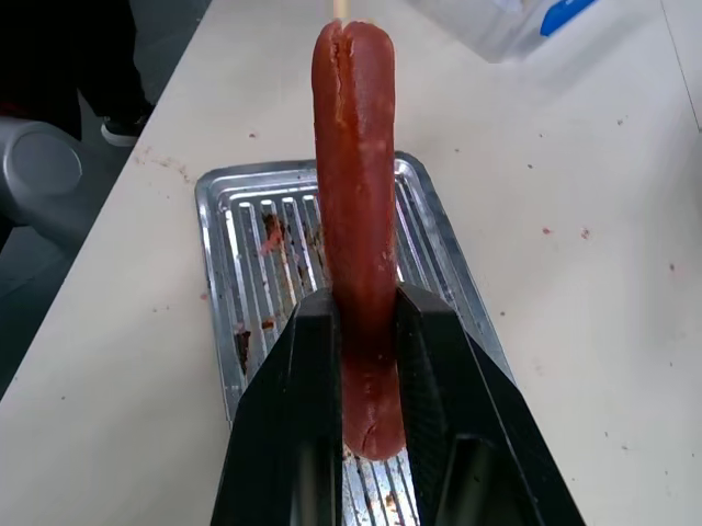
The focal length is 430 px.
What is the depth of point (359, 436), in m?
0.099
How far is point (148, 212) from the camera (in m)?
0.243
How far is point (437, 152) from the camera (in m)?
0.312
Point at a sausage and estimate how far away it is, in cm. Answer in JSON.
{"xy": [354, 55], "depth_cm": 8.0}
